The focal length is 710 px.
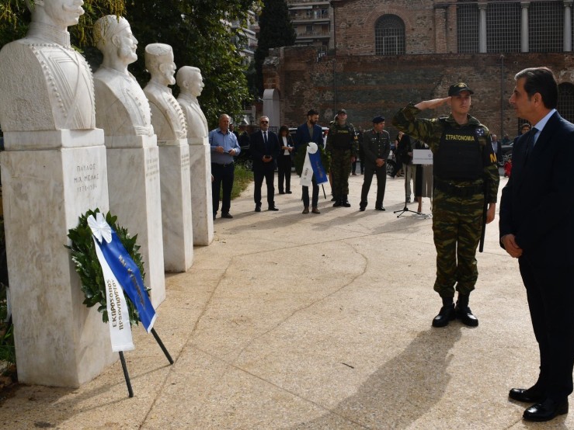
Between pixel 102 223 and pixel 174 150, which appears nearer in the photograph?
pixel 102 223

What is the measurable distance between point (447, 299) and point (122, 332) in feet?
9.12

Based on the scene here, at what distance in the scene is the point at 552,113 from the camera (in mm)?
4102

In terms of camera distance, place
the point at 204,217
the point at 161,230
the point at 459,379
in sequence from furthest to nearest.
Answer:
1. the point at 204,217
2. the point at 161,230
3. the point at 459,379

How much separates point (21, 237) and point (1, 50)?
3.84 feet

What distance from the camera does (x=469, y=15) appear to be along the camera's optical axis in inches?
1757

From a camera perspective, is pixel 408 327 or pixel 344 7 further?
pixel 344 7

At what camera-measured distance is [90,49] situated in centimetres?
1128

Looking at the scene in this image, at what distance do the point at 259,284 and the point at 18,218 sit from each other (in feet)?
11.2

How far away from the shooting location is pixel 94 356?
4845mm

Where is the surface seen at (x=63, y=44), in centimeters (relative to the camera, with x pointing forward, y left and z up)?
(480, 149, 113)

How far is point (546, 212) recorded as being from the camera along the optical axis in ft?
13.0

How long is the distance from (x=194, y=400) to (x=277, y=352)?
39.6 inches

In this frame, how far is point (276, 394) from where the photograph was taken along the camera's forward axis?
14.6ft

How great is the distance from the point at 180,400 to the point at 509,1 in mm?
44822

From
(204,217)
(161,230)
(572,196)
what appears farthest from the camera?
(204,217)

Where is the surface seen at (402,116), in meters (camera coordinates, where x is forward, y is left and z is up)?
(5.92, -0.97, 0.82)

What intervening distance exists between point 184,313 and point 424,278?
280cm

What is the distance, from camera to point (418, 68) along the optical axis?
37708mm

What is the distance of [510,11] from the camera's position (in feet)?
147

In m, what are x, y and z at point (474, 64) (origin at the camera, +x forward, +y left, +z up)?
(37.56, -10.06, 8.05)

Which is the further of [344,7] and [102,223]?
[344,7]

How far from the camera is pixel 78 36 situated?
7.33 m
